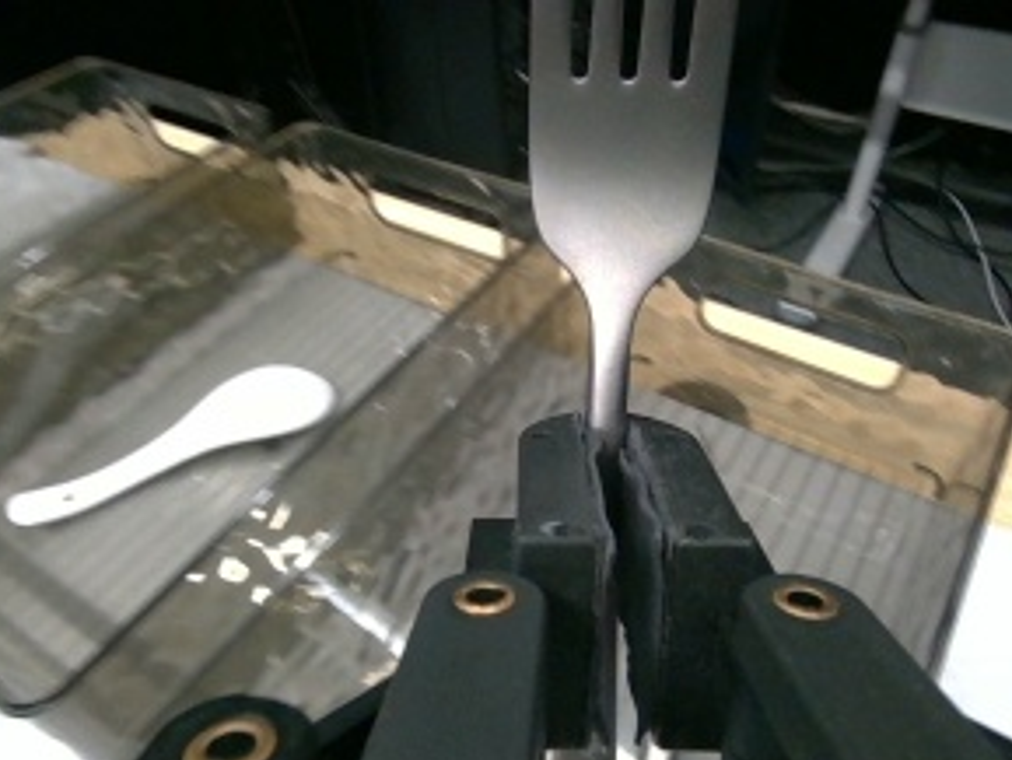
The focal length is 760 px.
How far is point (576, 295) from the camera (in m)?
0.31
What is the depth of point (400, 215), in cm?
38.2
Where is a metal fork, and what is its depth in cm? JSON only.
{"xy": [625, 131], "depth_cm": 8.1}
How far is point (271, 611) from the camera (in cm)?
20.1
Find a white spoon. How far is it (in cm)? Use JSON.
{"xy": [274, 397], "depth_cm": 33.5}
